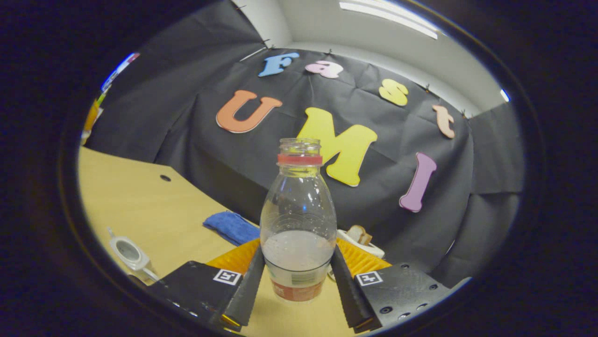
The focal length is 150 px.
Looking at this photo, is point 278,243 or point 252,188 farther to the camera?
point 252,188

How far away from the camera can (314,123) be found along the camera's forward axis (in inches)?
26.08

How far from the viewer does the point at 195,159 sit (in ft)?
2.228

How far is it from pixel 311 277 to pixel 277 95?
2.962 feet

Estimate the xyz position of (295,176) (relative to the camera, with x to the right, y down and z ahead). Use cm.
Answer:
(-0.4, 0.3, 10.4)

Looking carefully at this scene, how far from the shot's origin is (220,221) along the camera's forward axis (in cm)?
36.2

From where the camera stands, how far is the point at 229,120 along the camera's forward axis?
0.712 m

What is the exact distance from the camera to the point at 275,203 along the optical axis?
104mm

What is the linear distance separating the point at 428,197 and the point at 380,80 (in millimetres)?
858

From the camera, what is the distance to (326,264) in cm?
10.3

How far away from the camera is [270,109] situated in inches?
28.41

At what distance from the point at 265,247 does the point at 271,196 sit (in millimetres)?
48

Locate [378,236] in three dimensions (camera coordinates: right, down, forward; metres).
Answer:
(0.332, 0.312, 0.526)

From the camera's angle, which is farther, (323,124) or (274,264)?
(323,124)

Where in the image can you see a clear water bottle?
(298, 220)

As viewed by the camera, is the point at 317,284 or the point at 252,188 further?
the point at 252,188

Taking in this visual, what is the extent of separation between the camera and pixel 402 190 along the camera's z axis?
519 millimetres

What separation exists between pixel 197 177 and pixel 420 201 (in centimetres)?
108.9
